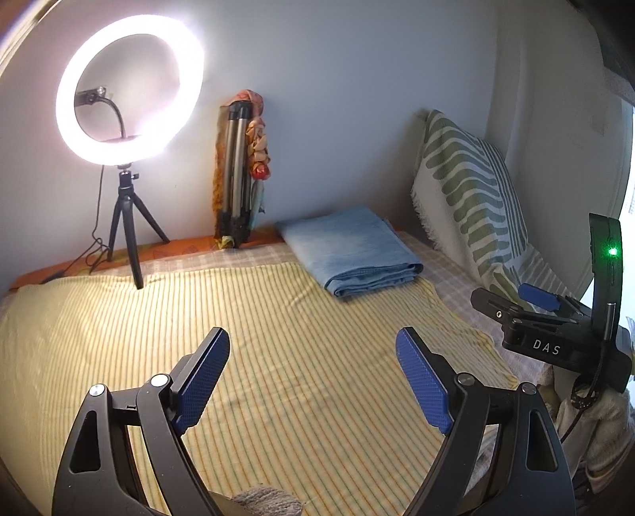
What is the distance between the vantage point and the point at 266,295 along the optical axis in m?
0.39

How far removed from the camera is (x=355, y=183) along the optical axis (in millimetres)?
669

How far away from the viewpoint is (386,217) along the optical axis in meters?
0.81

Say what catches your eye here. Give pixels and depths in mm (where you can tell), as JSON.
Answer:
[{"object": "ring light", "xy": [129, 89]}, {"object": "folded jeans", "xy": [351, 248], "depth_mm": 497}, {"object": "yellow striped sheet", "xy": [278, 337], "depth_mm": 323}]

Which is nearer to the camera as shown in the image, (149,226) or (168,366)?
(168,366)

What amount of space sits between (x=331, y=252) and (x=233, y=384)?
0.31 m

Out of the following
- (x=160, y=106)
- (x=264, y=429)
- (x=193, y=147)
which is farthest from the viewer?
(x=193, y=147)

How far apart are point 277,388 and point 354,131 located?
60.1 cm

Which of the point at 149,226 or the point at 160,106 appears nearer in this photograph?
the point at 160,106

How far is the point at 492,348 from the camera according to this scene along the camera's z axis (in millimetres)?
333

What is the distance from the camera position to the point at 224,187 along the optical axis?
46.2cm

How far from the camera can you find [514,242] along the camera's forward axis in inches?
27.27

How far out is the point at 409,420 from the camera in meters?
0.23

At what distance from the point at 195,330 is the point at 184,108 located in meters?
0.37

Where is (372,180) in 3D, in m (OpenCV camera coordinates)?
(0.179, -0.249, 0.690)

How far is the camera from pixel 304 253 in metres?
0.48

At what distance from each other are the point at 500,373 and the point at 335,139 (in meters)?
0.63

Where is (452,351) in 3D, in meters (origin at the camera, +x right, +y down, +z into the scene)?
(0.227, 0.146, 0.331)
